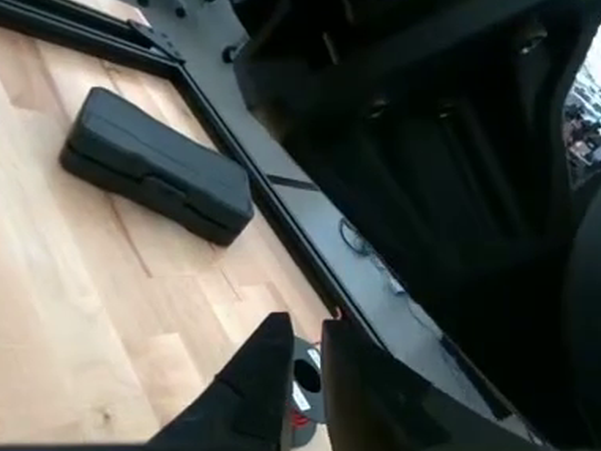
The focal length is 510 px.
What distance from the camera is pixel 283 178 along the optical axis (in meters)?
2.683

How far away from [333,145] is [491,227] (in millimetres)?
34

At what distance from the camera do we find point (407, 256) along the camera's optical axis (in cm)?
10.2

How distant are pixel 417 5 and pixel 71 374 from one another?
25.1 centimetres

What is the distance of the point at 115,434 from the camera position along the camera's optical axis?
25.2cm

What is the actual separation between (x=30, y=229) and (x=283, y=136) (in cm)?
27.6

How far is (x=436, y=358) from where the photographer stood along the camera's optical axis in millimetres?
2348

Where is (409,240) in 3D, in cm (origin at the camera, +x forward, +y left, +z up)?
(10.1, -2.1, -0.3)

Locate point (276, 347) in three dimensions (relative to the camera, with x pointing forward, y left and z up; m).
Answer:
(0.087, 0.004, -0.021)

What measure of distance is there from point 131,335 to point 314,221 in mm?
2247

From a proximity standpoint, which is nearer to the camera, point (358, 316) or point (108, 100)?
point (108, 100)

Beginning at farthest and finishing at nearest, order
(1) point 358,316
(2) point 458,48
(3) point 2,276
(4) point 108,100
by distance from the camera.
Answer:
(1) point 358,316 → (4) point 108,100 → (3) point 2,276 → (2) point 458,48

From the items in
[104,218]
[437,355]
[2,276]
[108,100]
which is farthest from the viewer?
[437,355]

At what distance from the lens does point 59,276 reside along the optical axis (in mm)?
300

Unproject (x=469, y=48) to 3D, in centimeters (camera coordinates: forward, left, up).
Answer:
(8.4, -2.7, 2.8)

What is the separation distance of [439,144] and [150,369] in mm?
250

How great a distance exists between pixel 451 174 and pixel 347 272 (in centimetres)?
231.3

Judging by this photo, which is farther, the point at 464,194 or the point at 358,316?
the point at 358,316

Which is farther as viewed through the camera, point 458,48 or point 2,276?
point 2,276

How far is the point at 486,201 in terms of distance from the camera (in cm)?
9.9

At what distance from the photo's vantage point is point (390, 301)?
2.464 metres

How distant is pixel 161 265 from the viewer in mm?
369

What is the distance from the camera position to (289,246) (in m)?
0.510
